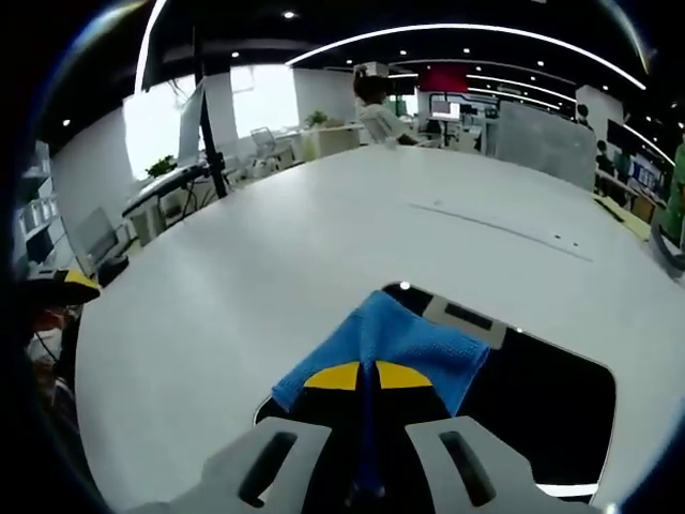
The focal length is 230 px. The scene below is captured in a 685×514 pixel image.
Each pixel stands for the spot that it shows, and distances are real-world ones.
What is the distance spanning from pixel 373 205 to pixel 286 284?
0.634 ft

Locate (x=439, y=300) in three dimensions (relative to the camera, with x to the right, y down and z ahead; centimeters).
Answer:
(6.6, 3.0, 16.6)

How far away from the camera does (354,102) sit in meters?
5.079

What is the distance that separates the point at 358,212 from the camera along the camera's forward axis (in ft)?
1.055

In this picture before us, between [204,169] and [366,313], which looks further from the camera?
[204,169]

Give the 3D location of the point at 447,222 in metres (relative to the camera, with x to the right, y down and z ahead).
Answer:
(0.124, -0.053, 0.278)

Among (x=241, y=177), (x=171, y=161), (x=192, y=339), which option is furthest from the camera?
(x=241, y=177)

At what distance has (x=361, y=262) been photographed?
0.738ft

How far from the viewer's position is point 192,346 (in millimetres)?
150

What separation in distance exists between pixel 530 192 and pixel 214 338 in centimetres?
59.8

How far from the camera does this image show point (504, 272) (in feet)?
0.624

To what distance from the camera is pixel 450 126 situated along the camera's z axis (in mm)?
2413

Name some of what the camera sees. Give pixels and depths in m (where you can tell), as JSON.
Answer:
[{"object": "mirror", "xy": [558, 411]}, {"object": "cloth", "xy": [398, 346], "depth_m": 0.118}]

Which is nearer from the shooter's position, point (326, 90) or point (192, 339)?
point (192, 339)

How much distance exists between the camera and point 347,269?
0.218 m

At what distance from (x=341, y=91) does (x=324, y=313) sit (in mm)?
6525

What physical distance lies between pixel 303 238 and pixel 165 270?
226 millimetres

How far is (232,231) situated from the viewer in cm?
32.1
